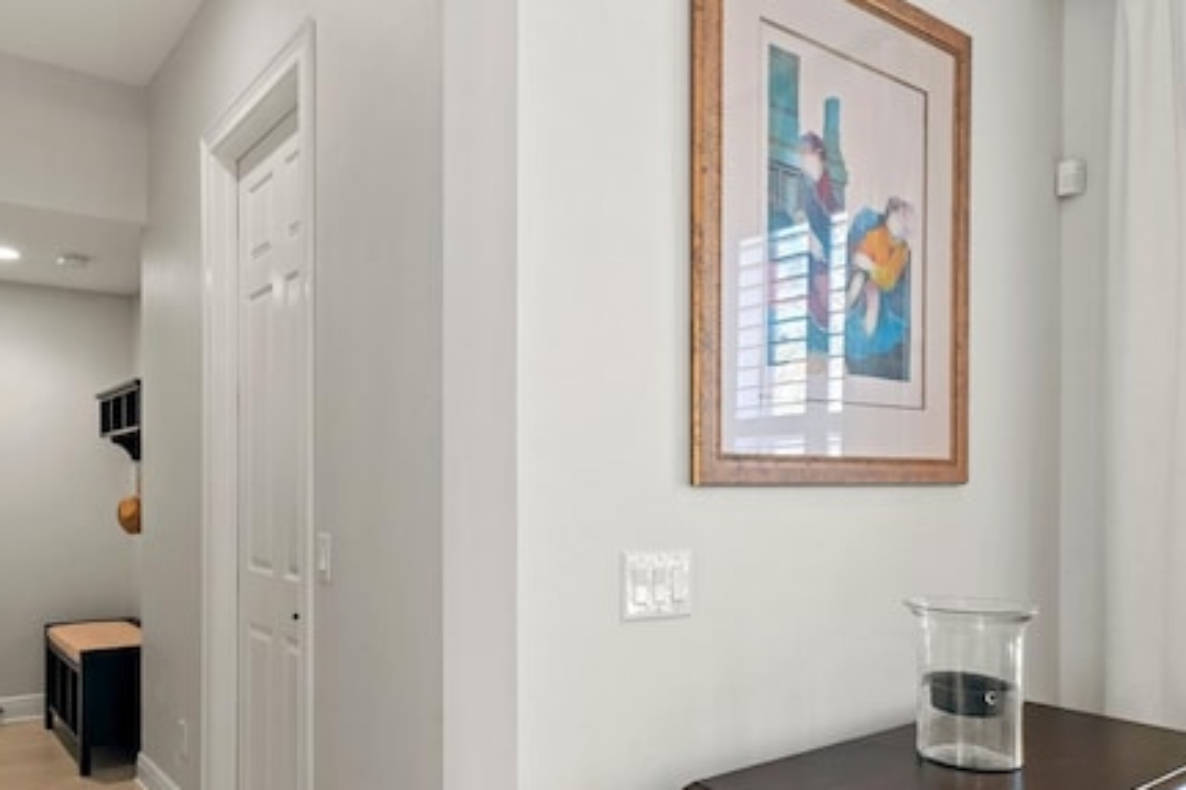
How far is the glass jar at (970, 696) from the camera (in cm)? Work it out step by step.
Edges: (970, 599), (970, 771)
Physical span ≈ 30.6 cm
Span in the image = 771 - 599 = 172 px
Focal length ≈ 900 px
Distance from the camera = focal length × physical span / span in the image = 900 × 30.6 / 172 = 160.1 cm
